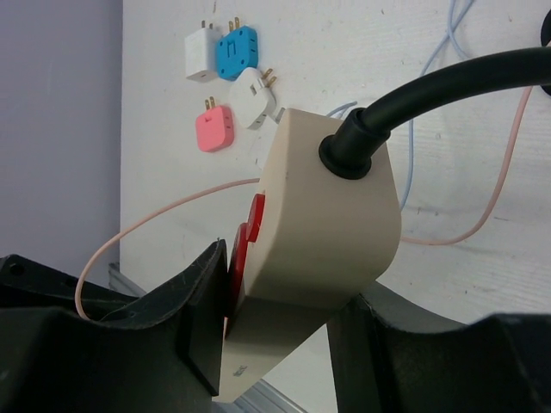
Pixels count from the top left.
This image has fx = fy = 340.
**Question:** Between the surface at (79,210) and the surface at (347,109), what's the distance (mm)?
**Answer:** 630 mm

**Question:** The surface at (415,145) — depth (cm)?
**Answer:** 30.0 cm

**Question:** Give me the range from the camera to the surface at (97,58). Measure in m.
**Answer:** 0.677 m

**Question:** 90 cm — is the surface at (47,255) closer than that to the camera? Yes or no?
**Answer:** yes

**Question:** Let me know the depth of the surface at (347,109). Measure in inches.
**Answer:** 13.5 in

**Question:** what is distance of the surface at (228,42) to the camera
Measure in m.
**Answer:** 0.433 m

